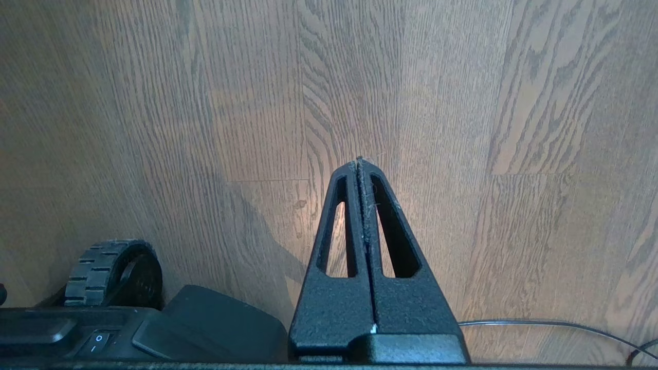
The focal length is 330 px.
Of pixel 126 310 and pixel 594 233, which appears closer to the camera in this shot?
pixel 126 310

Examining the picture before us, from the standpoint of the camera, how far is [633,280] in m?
0.534

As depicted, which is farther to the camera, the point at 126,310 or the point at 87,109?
the point at 87,109

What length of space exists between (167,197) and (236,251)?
132mm

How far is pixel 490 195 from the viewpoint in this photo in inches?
18.51

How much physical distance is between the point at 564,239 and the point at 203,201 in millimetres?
549

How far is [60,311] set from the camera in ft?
1.176

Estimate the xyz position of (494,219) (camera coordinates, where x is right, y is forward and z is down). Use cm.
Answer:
(24.2, 48.5, 4.5)

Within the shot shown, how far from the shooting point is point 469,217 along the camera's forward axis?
0.486 m

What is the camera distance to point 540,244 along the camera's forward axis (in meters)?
0.503

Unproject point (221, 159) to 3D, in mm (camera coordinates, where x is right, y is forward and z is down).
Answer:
(-153, 467, -41)

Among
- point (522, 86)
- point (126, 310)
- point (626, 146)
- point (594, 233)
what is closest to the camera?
point (126, 310)

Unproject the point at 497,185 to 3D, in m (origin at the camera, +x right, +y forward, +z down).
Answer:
(0.237, 0.464, -0.004)

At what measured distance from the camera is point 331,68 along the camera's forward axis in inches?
16.19

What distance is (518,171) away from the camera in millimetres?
455

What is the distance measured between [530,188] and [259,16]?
42.7cm

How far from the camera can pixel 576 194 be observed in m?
0.471

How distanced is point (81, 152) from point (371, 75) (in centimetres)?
41.9

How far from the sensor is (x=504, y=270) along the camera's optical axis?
522 mm

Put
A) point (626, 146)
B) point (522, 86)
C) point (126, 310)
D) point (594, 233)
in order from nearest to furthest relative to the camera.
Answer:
point (126, 310) < point (522, 86) < point (626, 146) < point (594, 233)

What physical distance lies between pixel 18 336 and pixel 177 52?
0.347 m

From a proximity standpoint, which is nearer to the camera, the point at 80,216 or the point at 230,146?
the point at 230,146

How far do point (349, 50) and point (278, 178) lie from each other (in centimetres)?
19.6
